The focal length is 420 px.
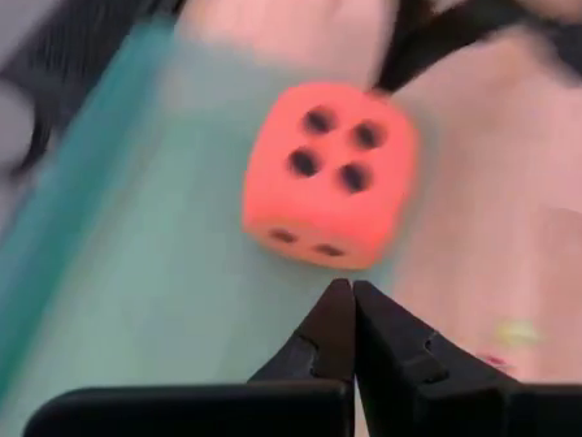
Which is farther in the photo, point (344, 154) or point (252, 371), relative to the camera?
point (252, 371)

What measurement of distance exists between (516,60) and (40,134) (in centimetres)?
36.2

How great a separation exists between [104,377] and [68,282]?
61 mm

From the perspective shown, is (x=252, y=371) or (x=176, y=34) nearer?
(x=252, y=371)

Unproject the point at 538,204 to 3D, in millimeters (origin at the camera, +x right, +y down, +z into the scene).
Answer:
(175, -10, 288)

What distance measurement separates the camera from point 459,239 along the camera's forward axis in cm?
27.8

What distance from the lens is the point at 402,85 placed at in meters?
0.248

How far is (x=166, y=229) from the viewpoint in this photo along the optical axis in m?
0.272

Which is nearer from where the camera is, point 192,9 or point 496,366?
point 496,366

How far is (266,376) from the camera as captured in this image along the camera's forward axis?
0.200ft

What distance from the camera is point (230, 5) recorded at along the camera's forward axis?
1.124 ft

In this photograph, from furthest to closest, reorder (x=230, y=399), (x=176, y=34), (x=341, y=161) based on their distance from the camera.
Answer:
(x=176, y=34) > (x=341, y=161) > (x=230, y=399)

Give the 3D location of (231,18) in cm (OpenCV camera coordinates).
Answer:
(-4.7, -15.9, 33.8)

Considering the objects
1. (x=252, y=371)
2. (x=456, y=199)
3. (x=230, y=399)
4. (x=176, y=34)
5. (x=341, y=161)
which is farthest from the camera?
(x=176, y=34)

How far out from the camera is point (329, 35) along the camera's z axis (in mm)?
335

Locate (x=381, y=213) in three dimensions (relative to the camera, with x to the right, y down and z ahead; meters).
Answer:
(0.043, -0.002, 0.196)

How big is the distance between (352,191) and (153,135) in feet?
0.531

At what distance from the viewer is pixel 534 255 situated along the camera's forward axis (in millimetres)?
275

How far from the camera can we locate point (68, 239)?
25.6 cm

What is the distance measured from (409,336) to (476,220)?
0.777 ft

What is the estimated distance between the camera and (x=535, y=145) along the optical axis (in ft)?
0.999

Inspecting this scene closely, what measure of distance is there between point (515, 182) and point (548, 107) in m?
0.077

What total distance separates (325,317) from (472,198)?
0.241 m
